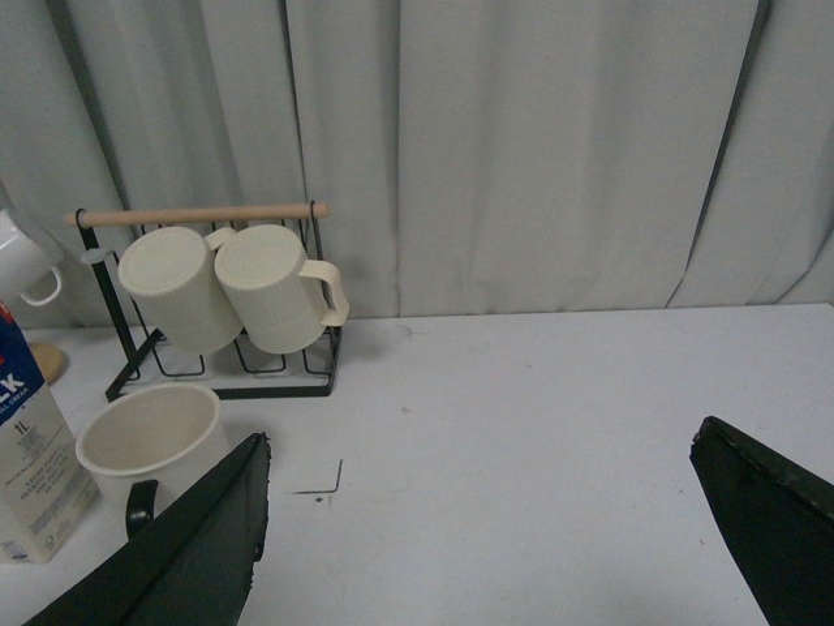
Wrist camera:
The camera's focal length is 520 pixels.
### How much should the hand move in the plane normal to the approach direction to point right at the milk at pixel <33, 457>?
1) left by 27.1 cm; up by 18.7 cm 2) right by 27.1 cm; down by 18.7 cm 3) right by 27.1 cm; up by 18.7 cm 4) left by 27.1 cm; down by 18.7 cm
4

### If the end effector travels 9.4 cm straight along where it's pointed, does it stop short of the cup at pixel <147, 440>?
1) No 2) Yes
2

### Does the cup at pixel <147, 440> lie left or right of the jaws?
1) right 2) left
2

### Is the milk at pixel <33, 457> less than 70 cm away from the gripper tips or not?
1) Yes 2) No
1

